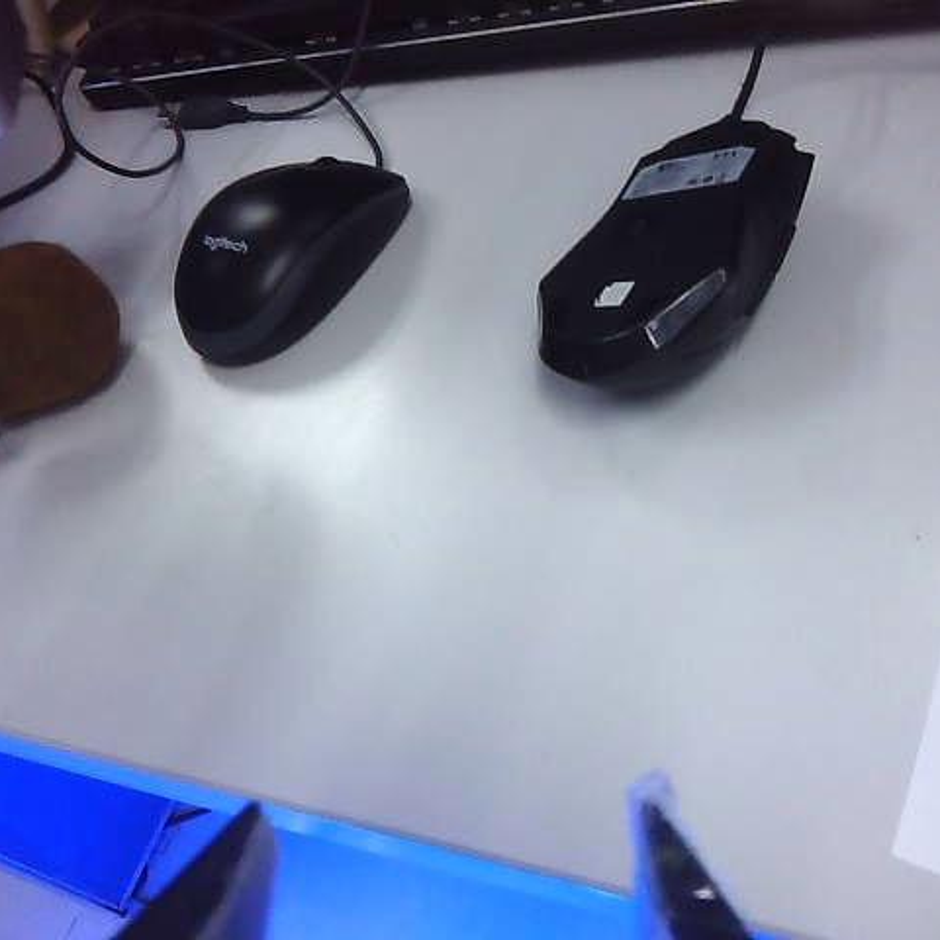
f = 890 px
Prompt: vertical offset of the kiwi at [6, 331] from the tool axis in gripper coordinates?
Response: down by 39 mm

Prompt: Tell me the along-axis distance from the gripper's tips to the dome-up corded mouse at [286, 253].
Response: approx. 243 mm

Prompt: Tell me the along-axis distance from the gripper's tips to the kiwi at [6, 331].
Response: approx. 220 mm

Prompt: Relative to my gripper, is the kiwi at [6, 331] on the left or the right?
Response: left

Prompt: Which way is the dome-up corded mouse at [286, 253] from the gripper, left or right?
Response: left

